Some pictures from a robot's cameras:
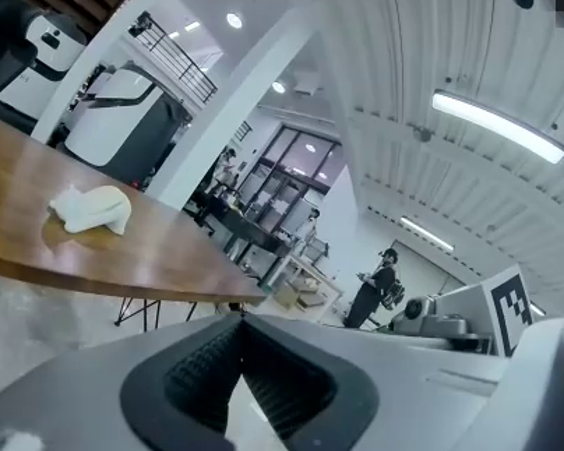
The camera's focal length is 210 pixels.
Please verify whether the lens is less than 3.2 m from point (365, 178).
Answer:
nope
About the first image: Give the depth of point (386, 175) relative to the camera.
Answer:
about 3.82 m
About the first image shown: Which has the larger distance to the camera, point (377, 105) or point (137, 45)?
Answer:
point (137, 45)
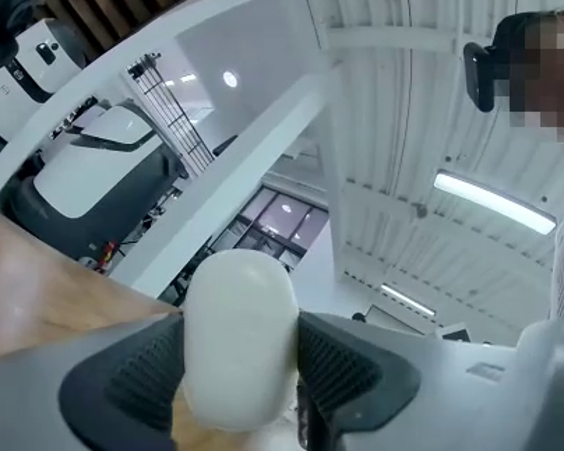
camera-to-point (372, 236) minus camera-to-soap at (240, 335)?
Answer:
about 3.65 m
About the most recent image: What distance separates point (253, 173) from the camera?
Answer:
about 1.29 m
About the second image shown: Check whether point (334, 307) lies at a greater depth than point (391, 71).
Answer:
yep
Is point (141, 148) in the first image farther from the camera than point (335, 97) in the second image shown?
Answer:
nope
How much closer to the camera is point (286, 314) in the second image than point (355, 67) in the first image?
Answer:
1.89 m
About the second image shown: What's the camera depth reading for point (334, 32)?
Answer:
about 1.25 m
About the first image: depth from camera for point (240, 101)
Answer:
about 1.30 m
